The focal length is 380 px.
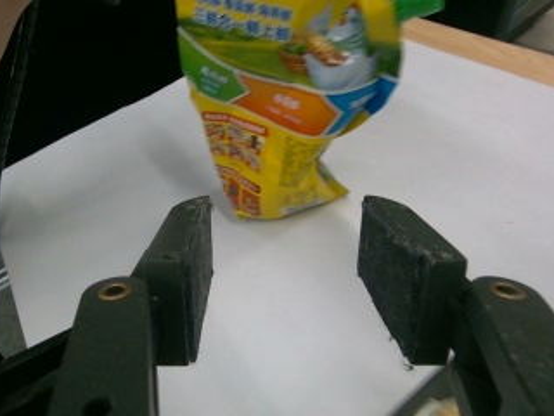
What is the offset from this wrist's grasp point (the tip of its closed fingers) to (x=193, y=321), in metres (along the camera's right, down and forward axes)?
(-0.020, 0.015, -0.035)

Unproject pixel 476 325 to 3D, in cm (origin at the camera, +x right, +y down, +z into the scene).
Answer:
(3.5, 2.1, 6.8)

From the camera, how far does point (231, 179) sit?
28.7 centimetres

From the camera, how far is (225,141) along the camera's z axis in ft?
0.87

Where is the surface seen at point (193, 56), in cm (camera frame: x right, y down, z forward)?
(-5.2, -9.3, 22.8)

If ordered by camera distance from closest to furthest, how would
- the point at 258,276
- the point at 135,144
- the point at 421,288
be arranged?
the point at 421,288
the point at 258,276
the point at 135,144

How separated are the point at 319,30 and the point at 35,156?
382mm

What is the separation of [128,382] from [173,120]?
16.08 inches

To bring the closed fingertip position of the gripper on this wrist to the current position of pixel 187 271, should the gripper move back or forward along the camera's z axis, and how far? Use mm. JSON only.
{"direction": "back", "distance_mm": 37}

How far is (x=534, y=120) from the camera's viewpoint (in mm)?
339

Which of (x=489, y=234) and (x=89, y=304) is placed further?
(x=489, y=234)

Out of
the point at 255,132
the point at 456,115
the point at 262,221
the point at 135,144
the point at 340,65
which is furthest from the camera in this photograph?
the point at 135,144

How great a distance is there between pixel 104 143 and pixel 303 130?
0.29 meters

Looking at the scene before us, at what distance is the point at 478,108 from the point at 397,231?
13.10 inches

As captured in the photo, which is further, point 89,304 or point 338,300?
point 338,300

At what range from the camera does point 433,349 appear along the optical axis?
0.08m

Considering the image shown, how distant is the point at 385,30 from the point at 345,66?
0.03 meters

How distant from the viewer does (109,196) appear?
35.8 cm

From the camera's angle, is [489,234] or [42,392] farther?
[489,234]

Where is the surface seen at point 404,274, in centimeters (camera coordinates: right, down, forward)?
(2.7, 1.4, 8.2)

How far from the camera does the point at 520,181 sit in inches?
11.68

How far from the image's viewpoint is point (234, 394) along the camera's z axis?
226mm

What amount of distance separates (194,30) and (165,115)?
233 mm

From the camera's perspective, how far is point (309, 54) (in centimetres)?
20.4

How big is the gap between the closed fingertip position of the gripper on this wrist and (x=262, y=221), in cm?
19.8

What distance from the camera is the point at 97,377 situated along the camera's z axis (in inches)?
2.00

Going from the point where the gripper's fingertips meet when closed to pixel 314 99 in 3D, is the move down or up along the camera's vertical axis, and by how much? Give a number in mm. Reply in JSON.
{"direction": "up", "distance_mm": 71}
